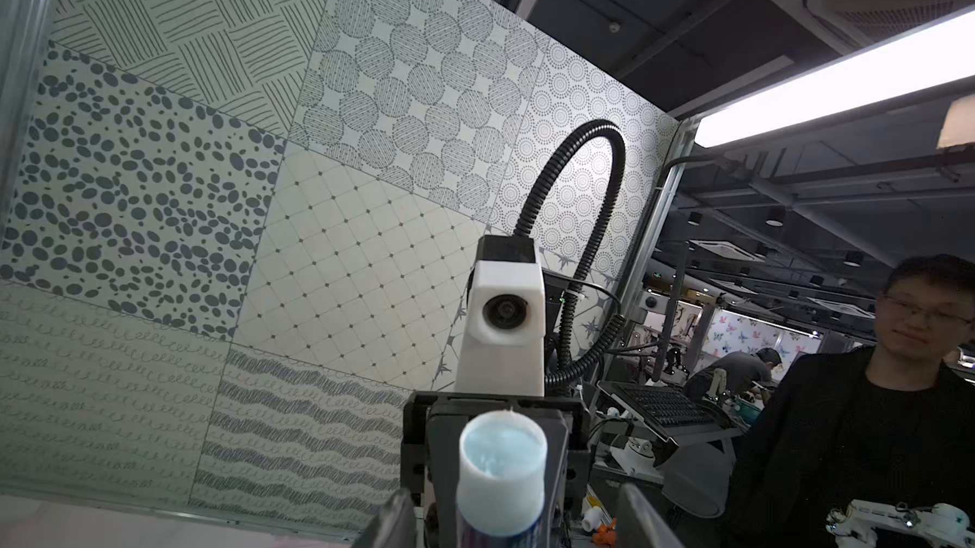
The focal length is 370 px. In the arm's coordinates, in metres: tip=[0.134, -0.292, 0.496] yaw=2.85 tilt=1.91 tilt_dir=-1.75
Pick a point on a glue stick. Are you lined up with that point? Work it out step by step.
Glue stick: at (502, 437)
Where the gripper would land if it went straight down: (515, 508)
Gap right in the image ≈ -0.007 m
Gap up in the image ≈ 0.009 m
Image right, in the arm's axes = (cos(yaw), sin(yaw)) = (cos(2.85), sin(2.85)) = (-0.958, 0.287)
Image up, in the arm's axes = (-sin(yaw), cos(yaw)) = (-0.287, -0.958)
Move = gap right * image right + gap up * image up = -0.007 * (-0.958, 0.287) + 0.009 * (-0.287, -0.958) = (0.004, -0.011) m
Goal = tip + move = (0.134, -0.292) + (0.004, -0.011) = (0.138, -0.303) m
Distance to move = sqrt(0.004^2 + (-0.011)^2) = 0.012 m
Lined up (within 0.02 m)? 0.012 < 0.02, so yes
